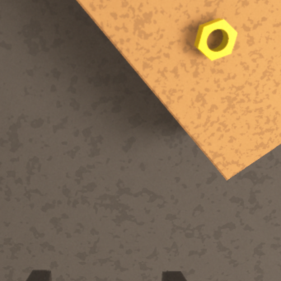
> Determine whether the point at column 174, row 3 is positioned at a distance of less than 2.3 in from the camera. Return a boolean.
False
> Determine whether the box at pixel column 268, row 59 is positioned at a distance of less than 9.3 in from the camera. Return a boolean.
True
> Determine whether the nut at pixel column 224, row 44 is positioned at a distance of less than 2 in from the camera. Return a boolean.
False
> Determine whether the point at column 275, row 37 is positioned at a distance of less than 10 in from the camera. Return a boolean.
True
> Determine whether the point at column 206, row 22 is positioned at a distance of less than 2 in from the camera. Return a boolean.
False
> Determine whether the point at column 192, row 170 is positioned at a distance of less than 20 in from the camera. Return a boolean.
True
